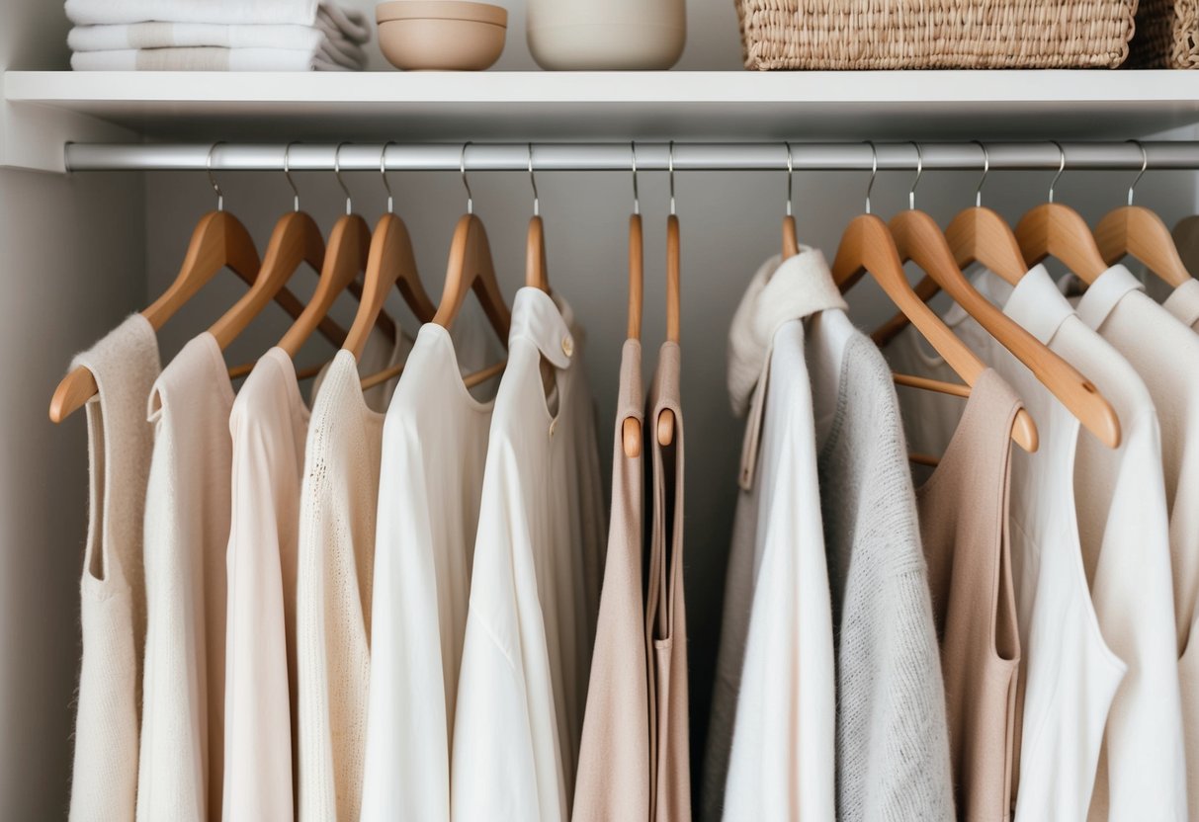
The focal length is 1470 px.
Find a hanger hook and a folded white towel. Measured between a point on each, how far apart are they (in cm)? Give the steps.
Hanger hook: at (789, 178), depth ≈ 118.5 cm
Folded white towel: at (220, 39), depth ≈ 112.0 cm
Gap across the image ≈ 45.0 cm
Depth gap = 118.5 - 112.0 = 6.5 cm
Distance = √(gap across the image² + depth gap²) = √(45.0² + 6.5²) = 45.5 cm
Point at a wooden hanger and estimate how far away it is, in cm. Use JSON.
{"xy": [635, 311], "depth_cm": 111.8}
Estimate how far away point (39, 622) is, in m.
1.140
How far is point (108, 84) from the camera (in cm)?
106.9
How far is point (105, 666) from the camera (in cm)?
102.1
